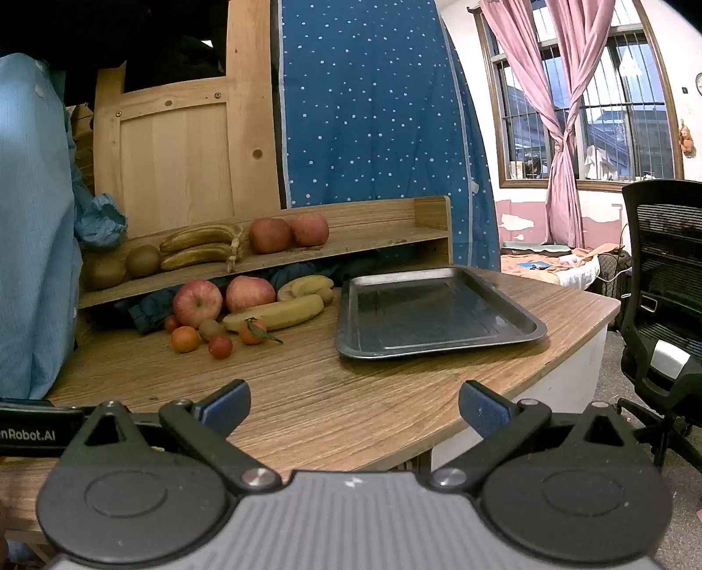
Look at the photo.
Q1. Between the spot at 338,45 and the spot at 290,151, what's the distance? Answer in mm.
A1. approx 261 mm

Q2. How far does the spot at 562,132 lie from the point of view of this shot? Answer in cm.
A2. It's roughly 201.1 cm from the lens.

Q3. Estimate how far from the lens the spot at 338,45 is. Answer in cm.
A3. It's about 51.3 cm away.

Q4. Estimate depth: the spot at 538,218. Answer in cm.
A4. The camera is 244.7 cm from the spot at 538,218.

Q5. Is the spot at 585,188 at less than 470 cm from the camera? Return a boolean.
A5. True

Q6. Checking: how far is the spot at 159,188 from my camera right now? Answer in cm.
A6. Close to 47.8 cm.

